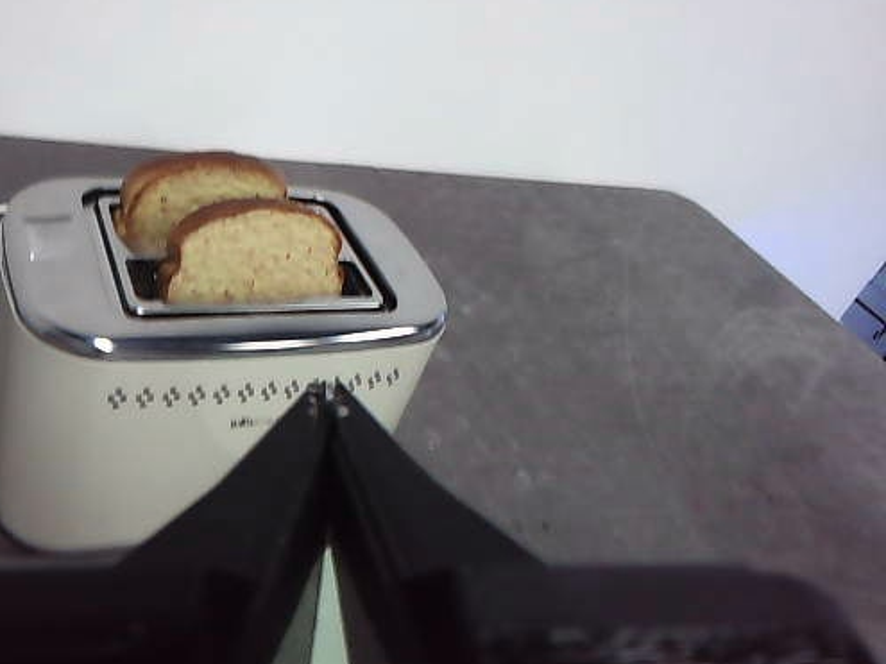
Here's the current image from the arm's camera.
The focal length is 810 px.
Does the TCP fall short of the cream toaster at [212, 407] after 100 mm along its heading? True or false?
true
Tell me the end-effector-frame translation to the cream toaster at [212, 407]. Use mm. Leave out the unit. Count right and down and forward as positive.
(-60, 156, 256)
